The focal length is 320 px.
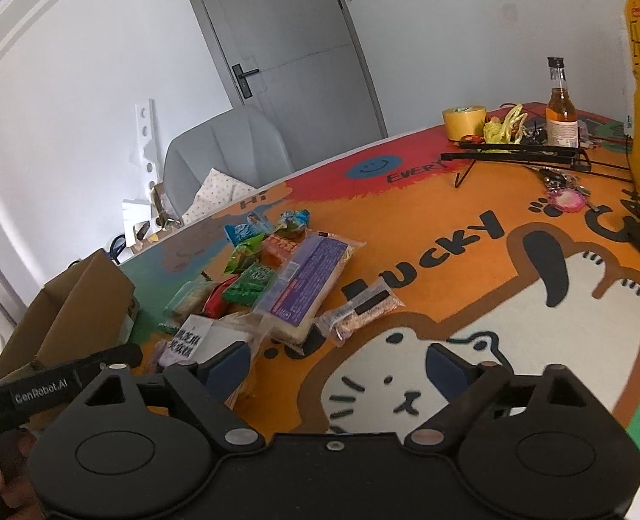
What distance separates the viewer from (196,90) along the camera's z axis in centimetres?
161.4

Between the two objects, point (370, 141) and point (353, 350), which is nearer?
point (353, 350)

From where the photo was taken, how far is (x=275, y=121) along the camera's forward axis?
1.82 meters

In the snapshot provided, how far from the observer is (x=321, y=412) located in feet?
0.61

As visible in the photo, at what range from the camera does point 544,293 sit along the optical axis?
19.0 cm

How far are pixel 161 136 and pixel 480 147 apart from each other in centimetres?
188.0

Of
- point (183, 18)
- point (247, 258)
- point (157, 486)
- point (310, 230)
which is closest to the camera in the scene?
point (157, 486)

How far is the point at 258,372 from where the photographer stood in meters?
0.23

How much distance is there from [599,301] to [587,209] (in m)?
0.14

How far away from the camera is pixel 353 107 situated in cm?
186.7

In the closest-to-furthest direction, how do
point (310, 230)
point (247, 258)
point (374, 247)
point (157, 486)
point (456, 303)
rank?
point (157, 486) < point (456, 303) < point (374, 247) < point (247, 258) < point (310, 230)

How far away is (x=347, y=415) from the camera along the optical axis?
17.8cm

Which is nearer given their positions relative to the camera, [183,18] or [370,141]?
[183,18]

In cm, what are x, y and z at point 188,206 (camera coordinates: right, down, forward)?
(-47.2, -19.2, 105.9)

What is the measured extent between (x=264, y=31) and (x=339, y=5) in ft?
1.64

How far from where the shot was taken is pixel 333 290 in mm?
280

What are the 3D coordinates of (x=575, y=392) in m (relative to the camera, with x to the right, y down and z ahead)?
(0.069, 0.036, 0.059)

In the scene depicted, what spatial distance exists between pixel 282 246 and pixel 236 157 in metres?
0.90

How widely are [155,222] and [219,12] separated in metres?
1.37

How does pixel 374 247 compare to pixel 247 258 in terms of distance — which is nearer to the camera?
pixel 374 247

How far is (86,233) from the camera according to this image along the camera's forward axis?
6.052 ft

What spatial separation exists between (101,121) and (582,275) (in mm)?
2281

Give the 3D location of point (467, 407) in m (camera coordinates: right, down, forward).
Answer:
(0.035, 0.035, 0.063)
